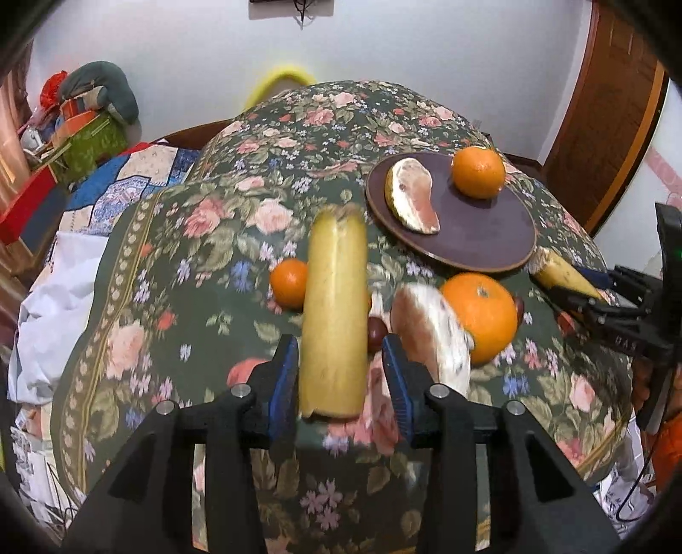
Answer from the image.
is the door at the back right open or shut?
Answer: The brown door looks shut.
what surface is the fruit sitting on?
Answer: It's on a table covered with a dark green floral cloth, with some of it on a plate.
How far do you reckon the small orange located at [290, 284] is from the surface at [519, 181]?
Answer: About 390 millimeters.
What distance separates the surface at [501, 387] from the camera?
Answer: About 141 millimeters.
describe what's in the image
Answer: A gripper's two jaws are around a long yellow, banana-like object, with oranges, pieces of peeled citrus and a purple plate nearby, and another black gripper at the right.
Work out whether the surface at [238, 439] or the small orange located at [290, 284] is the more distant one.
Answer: The small orange located at [290, 284].
